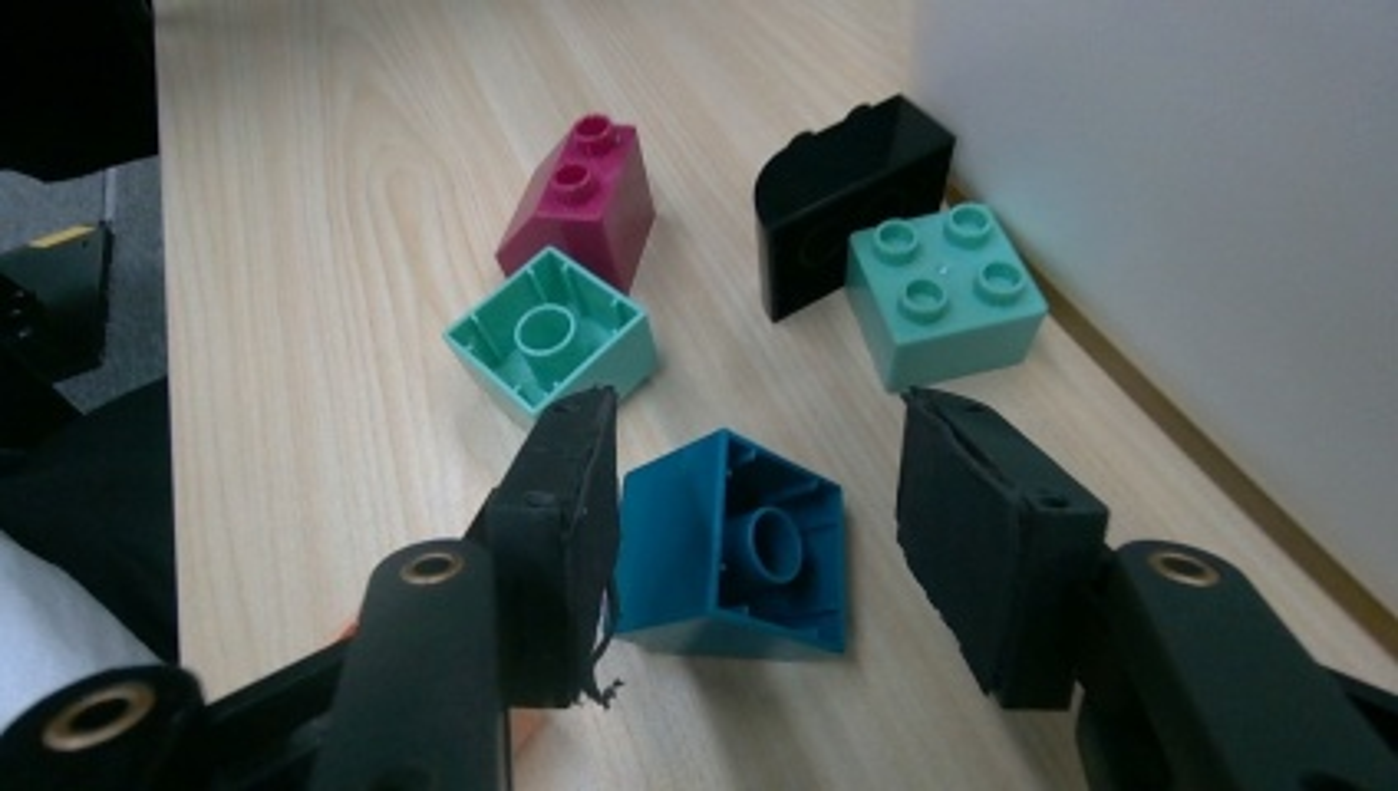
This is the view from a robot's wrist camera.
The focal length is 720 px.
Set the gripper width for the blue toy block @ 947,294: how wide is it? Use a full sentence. Measured across, the blue toy block @ 947,294 comes to 3.6 centimetres.
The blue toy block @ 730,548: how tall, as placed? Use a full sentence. The blue toy block @ 730,548 rises 3.0 centimetres from the work surface.
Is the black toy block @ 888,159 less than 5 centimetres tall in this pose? yes
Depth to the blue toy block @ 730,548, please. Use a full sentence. From the viewpoint of this photo, the blue toy block @ 730,548 is 12.0 centimetres away.
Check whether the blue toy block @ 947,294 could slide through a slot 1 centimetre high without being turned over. no
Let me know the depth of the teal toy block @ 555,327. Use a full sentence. From where the picture was taken, the teal toy block @ 555,327 is about 15.7 centimetres away.
